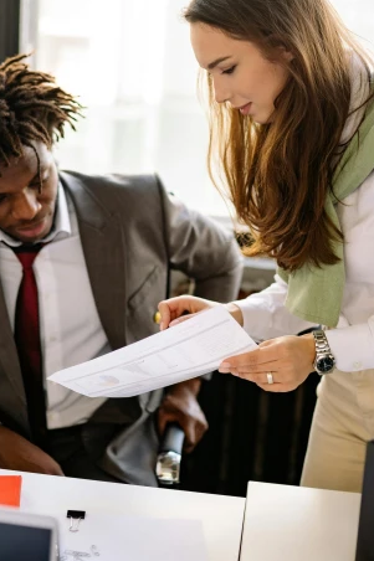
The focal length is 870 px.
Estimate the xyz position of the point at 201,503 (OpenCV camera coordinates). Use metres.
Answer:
(0.02, 0.35, 1.42)

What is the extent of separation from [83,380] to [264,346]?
11.4 inches

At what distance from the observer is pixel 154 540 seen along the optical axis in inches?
51.3

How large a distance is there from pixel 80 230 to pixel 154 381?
633mm

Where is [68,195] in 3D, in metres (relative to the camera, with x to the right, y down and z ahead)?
(-0.27, -0.19, 1.98)

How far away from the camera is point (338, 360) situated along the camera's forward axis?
1379 millimetres

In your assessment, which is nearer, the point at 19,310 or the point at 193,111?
the point at 19,310

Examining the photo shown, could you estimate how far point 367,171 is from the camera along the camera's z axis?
1345 mm

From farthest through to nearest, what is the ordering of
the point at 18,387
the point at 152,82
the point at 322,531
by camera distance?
1. the point at 152,82
2. the point at 18,387
3. the point at 322,531

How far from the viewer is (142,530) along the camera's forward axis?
1.32 metres

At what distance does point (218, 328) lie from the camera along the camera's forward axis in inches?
53.4

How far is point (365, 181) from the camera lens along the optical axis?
4.53 feet

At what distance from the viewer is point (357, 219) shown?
4.61 ft

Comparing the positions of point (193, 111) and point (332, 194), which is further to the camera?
point (193, 111)

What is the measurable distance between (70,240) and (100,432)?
43cm

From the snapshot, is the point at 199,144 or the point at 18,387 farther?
the point at 199,144

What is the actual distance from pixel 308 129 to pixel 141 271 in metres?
0.69

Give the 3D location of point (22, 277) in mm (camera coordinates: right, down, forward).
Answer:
(-365, -7, 1939)

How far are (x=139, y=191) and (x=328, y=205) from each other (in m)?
0.68

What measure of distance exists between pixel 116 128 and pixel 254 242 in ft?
3.36

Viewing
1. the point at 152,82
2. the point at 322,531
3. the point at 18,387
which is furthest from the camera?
the point at 152,82

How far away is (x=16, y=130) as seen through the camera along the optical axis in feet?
5.95

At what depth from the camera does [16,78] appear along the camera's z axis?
192cm
